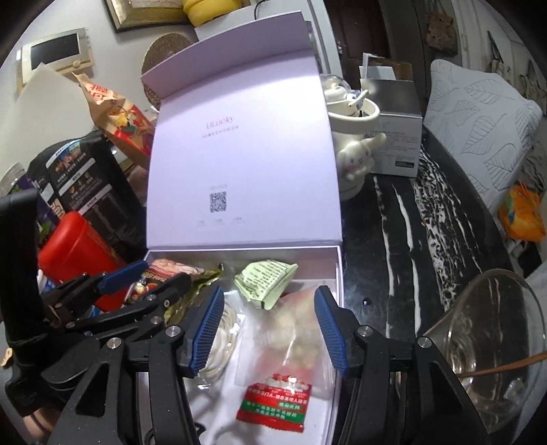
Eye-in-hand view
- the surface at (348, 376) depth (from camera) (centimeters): 6.2
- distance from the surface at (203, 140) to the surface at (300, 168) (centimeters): 11.4
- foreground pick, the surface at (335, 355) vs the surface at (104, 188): surface at (335, 355)
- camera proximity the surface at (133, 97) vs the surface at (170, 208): surface at (170, 208)
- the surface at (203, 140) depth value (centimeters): 20.7
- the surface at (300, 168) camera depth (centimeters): 17.4
